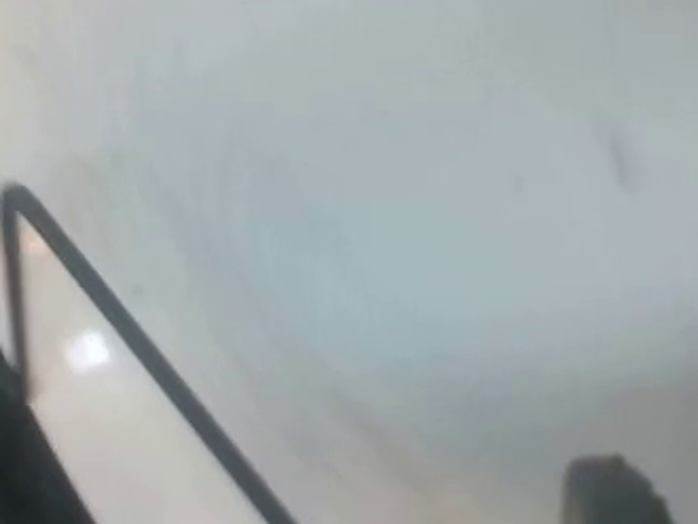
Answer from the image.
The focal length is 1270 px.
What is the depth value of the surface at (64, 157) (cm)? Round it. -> About 21 cm from the camera.
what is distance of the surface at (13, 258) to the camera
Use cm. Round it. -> It's 22 cm away.
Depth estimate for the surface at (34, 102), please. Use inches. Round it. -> Maybe 8 in.
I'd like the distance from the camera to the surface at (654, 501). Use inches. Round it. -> Maybe 4 in.
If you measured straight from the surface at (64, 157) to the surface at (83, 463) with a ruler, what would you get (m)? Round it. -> Roughly 0.06 m in a straight line.
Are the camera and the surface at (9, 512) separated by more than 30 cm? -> no
